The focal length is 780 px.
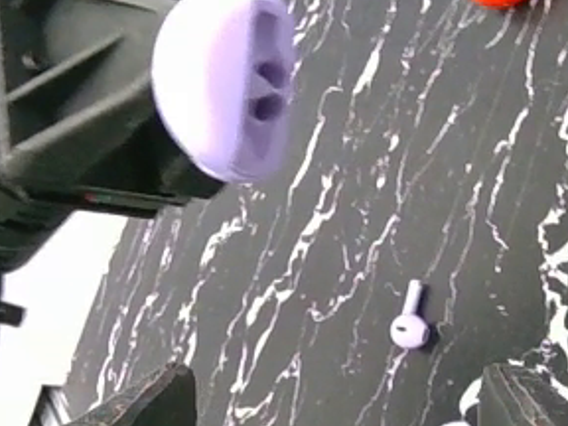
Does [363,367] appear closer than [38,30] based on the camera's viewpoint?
No

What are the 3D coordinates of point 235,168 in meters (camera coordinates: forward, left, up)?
(0.189, 0.011, 0.010)

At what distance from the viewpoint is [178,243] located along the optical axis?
0.650 m

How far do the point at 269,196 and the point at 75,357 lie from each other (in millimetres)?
368

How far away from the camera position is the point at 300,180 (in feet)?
1.625

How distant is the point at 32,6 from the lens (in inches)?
10.61

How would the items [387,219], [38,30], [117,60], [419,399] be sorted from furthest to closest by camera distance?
1. [387,219]
2. [419,399]
3. [38,30]
4. [117,60]

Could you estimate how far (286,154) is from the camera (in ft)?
1.720

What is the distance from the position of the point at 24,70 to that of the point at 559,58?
209 millimetres

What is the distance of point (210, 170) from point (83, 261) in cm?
66.1

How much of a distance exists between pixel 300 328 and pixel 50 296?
1.483 feet

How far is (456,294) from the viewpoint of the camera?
1.085ft

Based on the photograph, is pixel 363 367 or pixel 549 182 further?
pixel 363 367

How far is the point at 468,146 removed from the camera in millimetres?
359

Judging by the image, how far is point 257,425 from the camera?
0.441 metres

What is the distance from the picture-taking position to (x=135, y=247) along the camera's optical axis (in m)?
0.745

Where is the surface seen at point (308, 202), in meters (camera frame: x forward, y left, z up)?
(0.478, -0.016, 0.006)

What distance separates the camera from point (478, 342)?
0.309 meters

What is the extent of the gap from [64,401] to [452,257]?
56.6 centimetres

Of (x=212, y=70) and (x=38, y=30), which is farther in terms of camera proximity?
(x=38, y=30)

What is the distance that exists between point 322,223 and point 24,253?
6.73 inches

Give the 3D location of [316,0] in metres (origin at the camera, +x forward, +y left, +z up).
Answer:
(0.569, -0.025, 0.150)

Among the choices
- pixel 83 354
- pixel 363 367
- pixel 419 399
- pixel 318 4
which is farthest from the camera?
pixel 83 354
